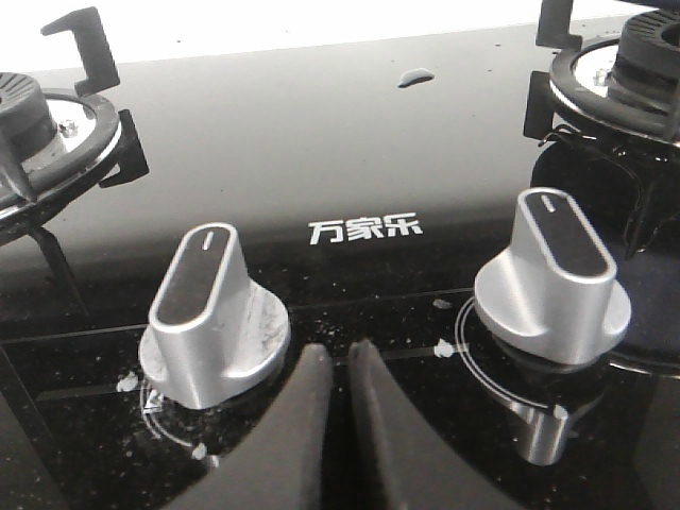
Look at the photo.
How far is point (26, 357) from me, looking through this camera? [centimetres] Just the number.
17.9
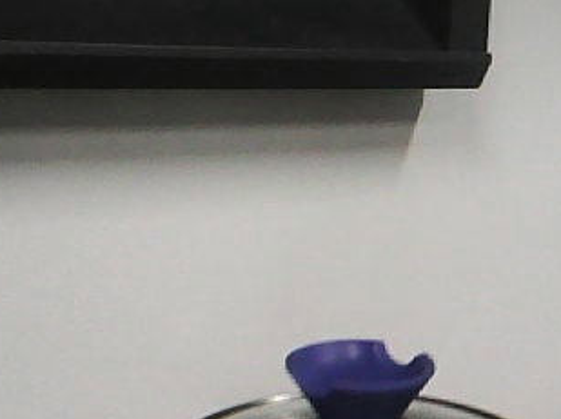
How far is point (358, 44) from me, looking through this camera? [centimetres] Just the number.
56.1
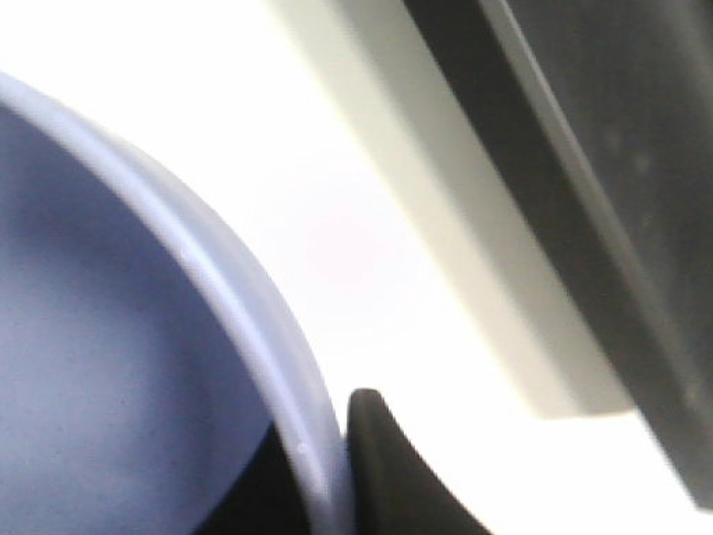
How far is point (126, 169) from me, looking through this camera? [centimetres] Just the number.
12.1
